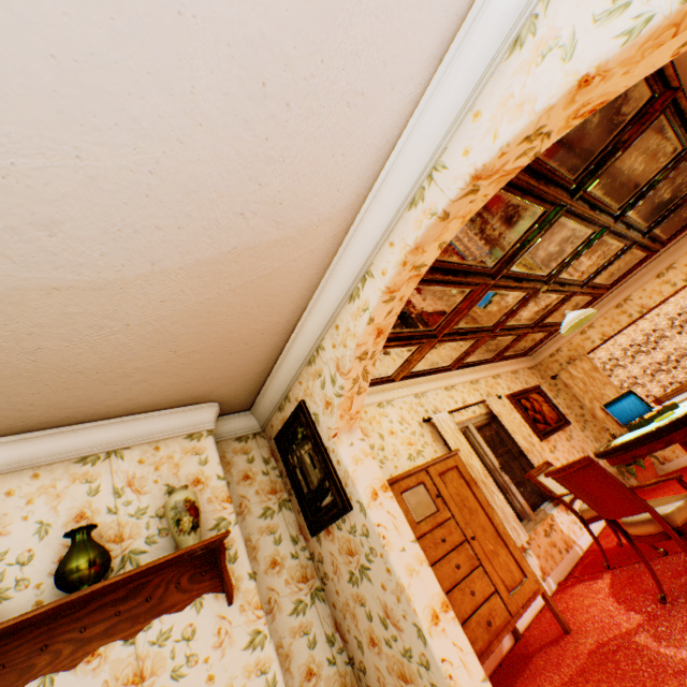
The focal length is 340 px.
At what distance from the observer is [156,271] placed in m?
1.92

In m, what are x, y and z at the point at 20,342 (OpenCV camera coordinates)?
(-1.78, 0.00, 1.90)

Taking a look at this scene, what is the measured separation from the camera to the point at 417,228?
2027 millimetres

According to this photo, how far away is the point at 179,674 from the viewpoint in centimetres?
213

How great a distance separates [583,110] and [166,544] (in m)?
3.59

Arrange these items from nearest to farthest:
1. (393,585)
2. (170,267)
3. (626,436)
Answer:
(170,267), (393,585), (626,436)

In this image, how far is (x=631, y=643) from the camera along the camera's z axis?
2648 millimetres

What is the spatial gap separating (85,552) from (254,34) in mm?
2835

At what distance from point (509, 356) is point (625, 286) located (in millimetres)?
2510

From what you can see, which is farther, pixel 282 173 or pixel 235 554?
pixel 235 554

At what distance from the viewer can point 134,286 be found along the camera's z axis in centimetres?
193

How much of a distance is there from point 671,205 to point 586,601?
499 cm

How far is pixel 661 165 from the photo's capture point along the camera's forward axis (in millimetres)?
3578

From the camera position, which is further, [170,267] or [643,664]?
[643,664]

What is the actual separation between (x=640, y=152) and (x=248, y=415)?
4612mm

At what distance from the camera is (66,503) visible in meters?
2.41

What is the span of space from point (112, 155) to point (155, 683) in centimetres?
290

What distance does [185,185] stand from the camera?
1627 millimetres

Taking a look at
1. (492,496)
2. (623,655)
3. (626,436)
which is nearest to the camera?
(623,655)

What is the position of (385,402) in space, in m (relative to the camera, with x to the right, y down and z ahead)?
(0.62, 0.86, 5.05)

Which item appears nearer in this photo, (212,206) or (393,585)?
(212,206)

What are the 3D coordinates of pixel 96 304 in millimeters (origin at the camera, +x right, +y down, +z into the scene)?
(-1379, -218, 1915)

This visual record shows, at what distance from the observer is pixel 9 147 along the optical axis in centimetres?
125
